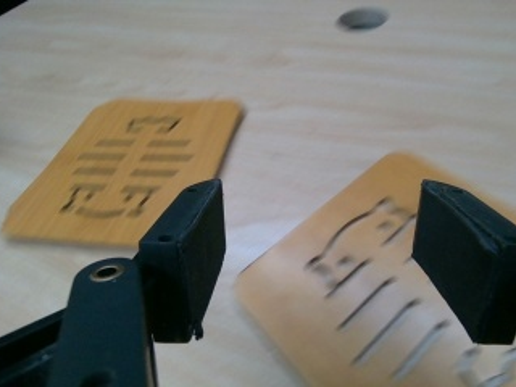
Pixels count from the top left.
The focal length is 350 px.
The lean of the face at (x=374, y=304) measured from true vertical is 89 deg.
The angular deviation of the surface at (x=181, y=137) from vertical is 87 deg.
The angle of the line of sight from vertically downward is 41 deg.
